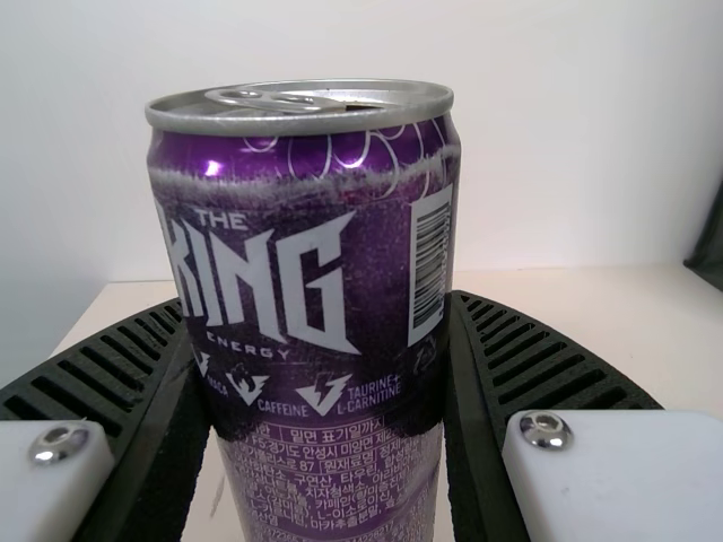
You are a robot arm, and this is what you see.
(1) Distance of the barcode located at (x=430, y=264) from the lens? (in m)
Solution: 0.081 m
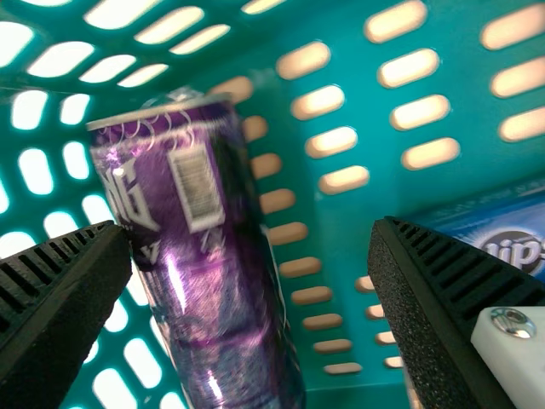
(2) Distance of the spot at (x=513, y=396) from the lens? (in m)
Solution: 0.054 m
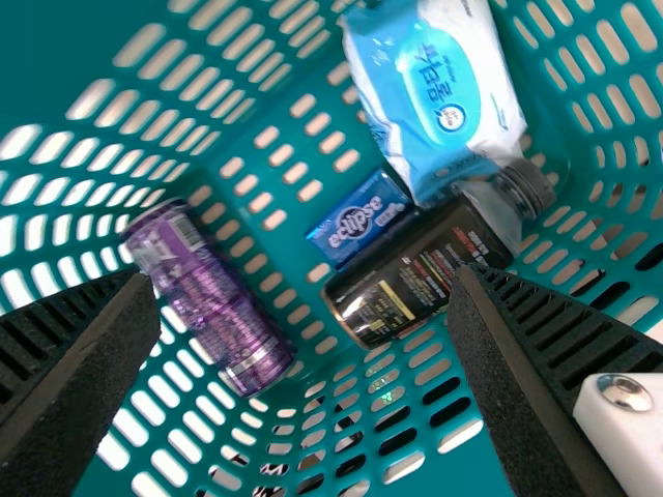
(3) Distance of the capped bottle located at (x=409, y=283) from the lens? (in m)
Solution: 0.262 m
